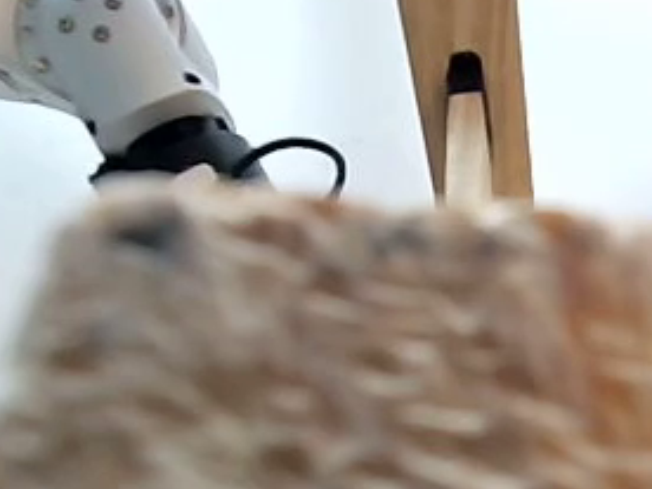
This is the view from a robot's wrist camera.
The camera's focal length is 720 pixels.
[request] What's the z-distance of point [256, 173] from the camera?
Options: 173 millimetres | 301 millimetres
[reply] 301 millimetres
[request] Point [390, 227] vs point [617, 41]: is the first one farther from the camera?
Options: No | Yes
[reply] No
[request] Which has the larger depth value, point [639, 183] or point [124, 131]?
Options: point [124, 131] | point [639, 183]
[reply] point [639, 183]
[request] Say the depth of point [171, 116].
Options: 300 millimetres | 198 millimetres
[reply] 300 millimetres
[request] Length of the straight line joining point [617, 41] and point [124, 131]?
Options: 201 millimetres | 322 millimetres | 516 millimetres | 828 millimetres
[reply] 322 millimetres
[request] Need depth of point [116, 15] from the camera.
Options: 474 millimetres | 296 millimetres
[reply] 296 millimetres
[request] Please give distance of point [639, 183] from point [116, 15].
Options: 255 millimetres | 500 millimetres | 1927 millimetres | 982 millimetres
[reply] 255 millimetres
[request] What is the true 3D distance from point [390, 227] to point [256, 173]?
Options: 394 millimetres | 250 millimetres | 619 millimetres
[reply] 250 millimetres
